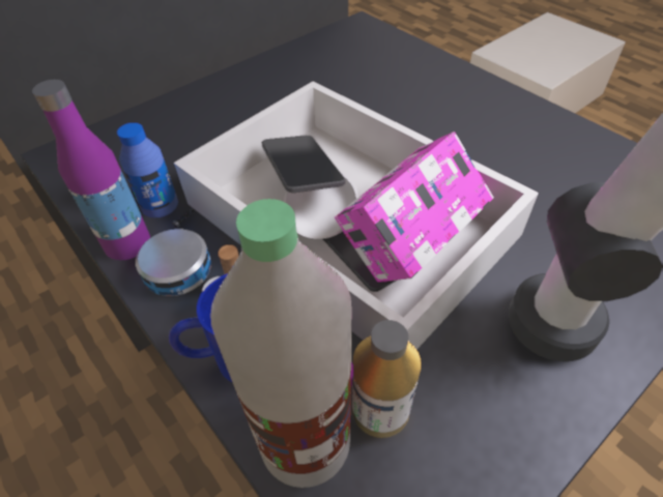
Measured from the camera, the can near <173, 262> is 59.5 centimetres away.
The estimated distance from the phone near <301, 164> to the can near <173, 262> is 20.4 centimetres.
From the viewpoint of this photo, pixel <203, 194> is 64.5 centimetres away.
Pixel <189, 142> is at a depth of 80.3 centimetres.
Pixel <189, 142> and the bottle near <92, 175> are 27.8 centimetres apart.
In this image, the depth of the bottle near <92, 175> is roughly 54.2 centimetres.
